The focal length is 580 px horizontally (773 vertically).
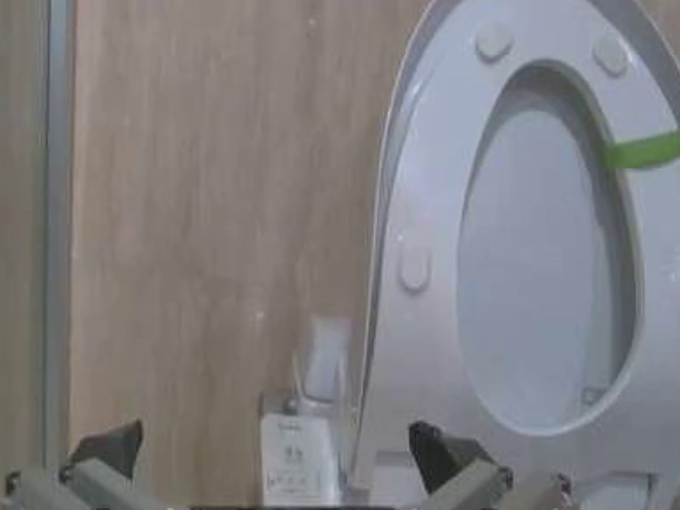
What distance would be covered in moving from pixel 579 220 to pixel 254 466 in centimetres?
57.7

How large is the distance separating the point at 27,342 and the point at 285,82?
1.620 feet

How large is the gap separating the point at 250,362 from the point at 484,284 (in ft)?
1.39

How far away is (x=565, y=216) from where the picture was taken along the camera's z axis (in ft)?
2.28

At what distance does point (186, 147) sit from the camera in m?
0.87

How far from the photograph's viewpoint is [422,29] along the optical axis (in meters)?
0.63

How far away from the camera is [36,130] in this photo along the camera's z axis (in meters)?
0.78

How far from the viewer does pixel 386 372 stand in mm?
597

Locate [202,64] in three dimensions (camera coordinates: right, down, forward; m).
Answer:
(-0.211, -0.218, 0.857)

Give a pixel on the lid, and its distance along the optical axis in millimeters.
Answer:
(551,208), 693 millimeters

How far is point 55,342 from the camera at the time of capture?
0.85 m

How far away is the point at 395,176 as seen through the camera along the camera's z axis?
0.61 metres

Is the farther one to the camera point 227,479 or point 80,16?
point 227,479

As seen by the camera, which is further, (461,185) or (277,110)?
(277,110)

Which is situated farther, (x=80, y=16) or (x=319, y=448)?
(x=80, y=16)

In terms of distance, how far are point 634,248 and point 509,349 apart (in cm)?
15.1

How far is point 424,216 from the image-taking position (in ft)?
1.99

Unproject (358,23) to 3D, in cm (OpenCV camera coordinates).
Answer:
(2.4, -26.4, 89.1)
